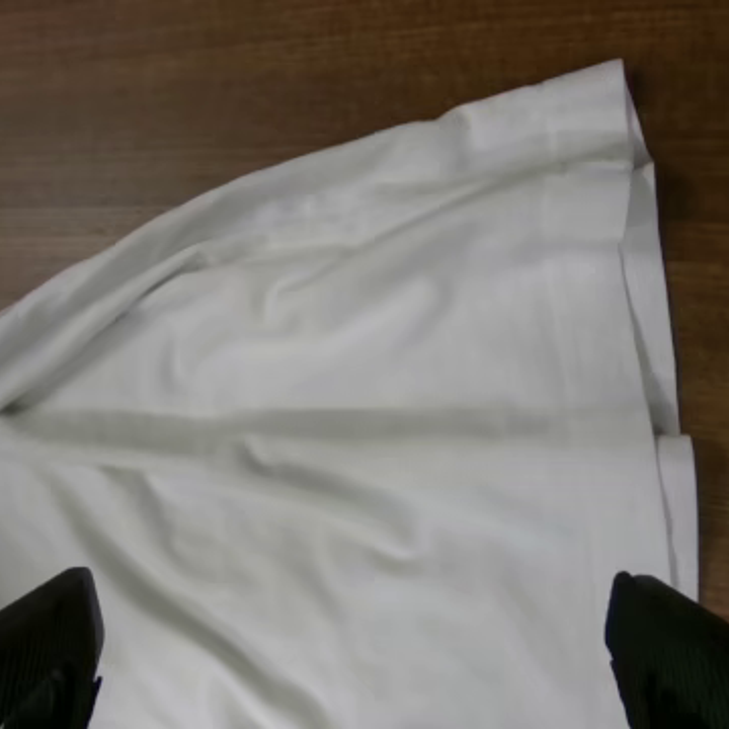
The white cloth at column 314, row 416 has a depth from the camera of 24.9 cm.
The arm's lateral step to align the jaws with the white cloth is 2.1 cm left.
